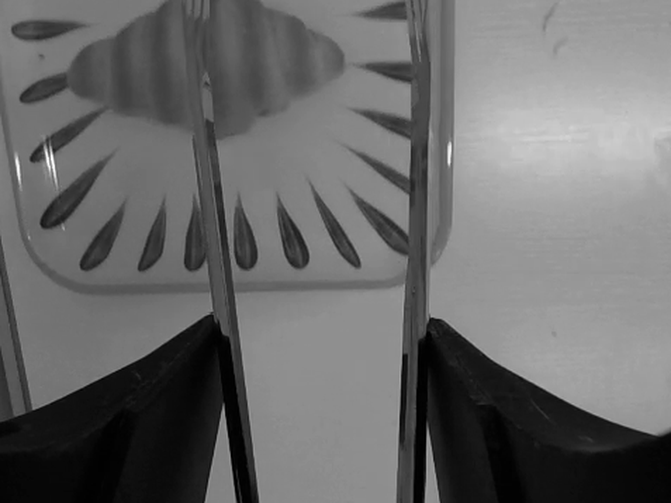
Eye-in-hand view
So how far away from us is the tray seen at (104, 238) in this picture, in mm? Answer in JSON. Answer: {"value_mm": 352}
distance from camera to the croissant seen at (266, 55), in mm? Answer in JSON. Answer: {"value_mm": 287}
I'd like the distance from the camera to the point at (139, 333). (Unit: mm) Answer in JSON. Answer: {"value_mm": 367}
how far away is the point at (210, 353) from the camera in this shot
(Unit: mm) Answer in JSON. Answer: {"value_mm": 129}
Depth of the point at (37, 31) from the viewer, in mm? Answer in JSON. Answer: {"value_mm": 328}
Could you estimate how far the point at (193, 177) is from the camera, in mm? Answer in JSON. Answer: {"value_mm": 342}
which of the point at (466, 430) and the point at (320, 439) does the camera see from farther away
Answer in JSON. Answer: {"value": "point at (320, 439)"}
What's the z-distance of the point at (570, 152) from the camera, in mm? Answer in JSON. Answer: {"value_mm": 329}
